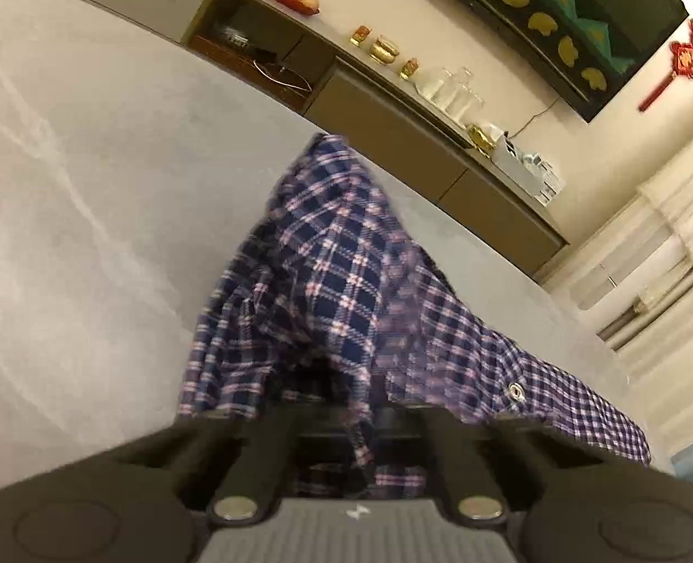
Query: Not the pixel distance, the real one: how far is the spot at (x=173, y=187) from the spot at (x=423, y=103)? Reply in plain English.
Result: Just about 1.2 meters.
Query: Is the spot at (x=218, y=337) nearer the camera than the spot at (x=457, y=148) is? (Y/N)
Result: Y
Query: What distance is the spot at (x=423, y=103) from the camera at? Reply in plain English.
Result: The depth is 1.3 meters.
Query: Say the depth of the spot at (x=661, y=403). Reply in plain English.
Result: About 1.4 meters.
